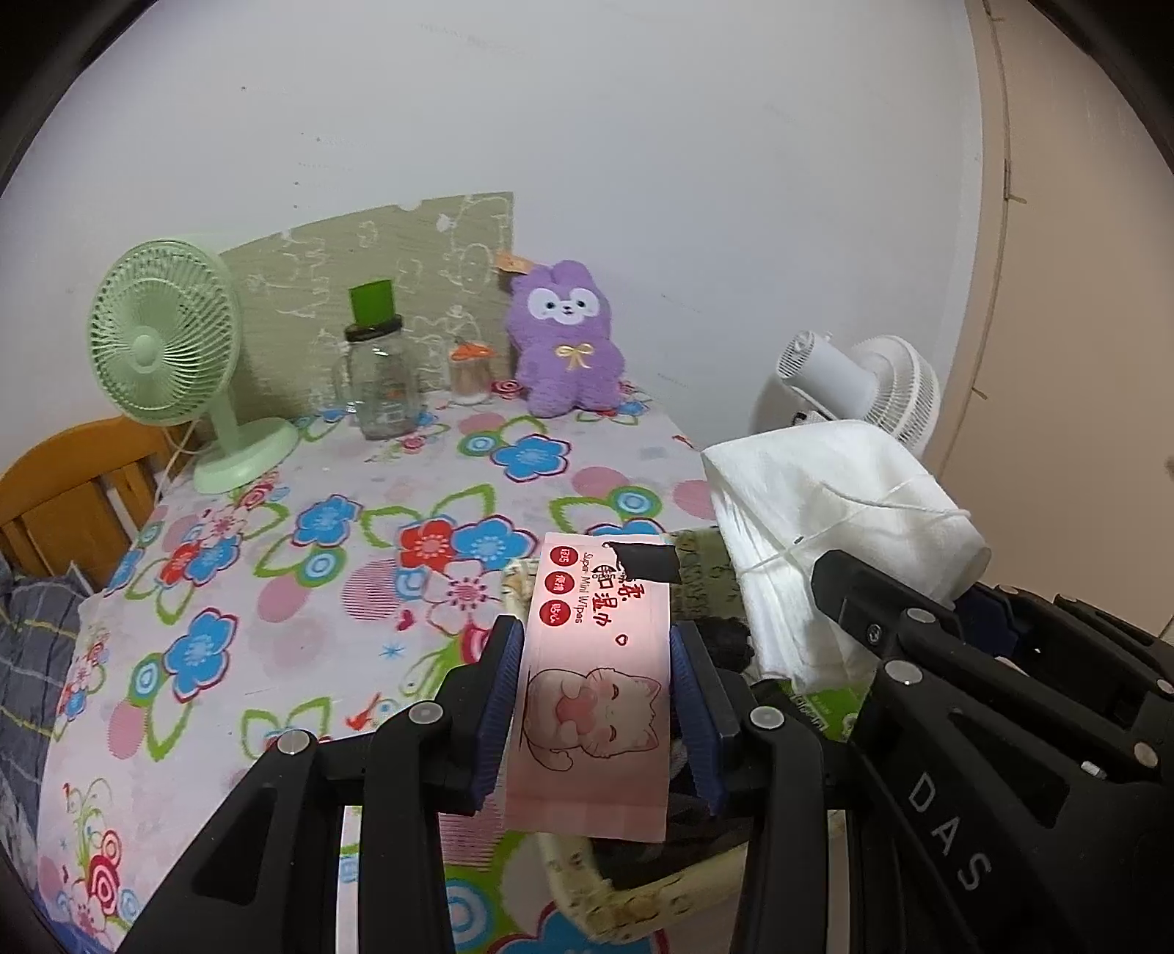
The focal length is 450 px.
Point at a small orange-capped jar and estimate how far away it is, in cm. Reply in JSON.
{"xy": [470, 375], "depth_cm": 55.1}
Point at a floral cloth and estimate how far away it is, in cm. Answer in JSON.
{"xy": [331, 529], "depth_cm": 37.0}
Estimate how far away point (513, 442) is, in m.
0.491
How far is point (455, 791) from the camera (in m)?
0.063
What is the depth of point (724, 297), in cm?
65.8
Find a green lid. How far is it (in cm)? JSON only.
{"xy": [372, 302], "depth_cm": 41.7}
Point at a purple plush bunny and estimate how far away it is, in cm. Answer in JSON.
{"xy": [566, 346], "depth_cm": 51.4}
